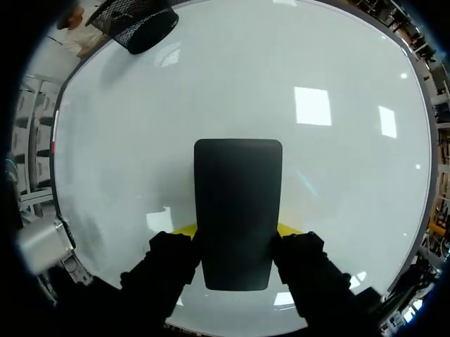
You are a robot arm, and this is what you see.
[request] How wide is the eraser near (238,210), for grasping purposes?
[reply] About 4.9 cm, judging by the image.
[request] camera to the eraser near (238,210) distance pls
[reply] Depth: 8.4 cm.
